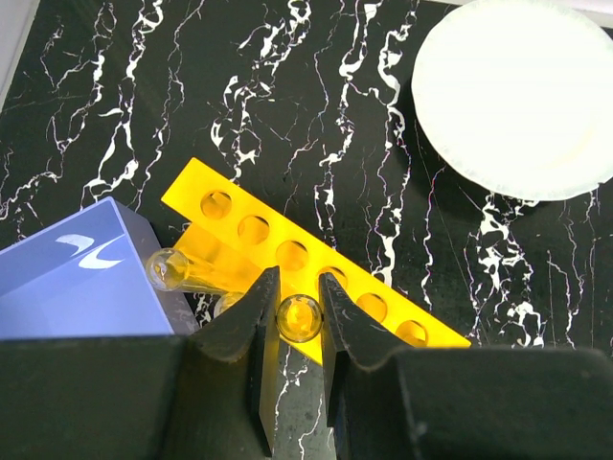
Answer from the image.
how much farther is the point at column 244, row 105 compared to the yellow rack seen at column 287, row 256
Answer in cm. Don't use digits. twelve centimetres
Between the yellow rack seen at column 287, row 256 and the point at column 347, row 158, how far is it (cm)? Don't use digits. fifteen centimetres
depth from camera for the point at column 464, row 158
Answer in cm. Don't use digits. thirty-three centimetres
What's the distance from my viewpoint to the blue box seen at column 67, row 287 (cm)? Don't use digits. thirty-three centimetres
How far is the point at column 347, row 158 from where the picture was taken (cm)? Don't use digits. thirty-six centimetres
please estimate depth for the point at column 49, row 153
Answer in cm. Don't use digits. thirty-six centimetres
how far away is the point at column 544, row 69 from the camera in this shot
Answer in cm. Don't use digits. thirty-seven centimetres
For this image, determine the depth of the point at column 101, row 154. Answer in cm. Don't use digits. thirty-six centimetres
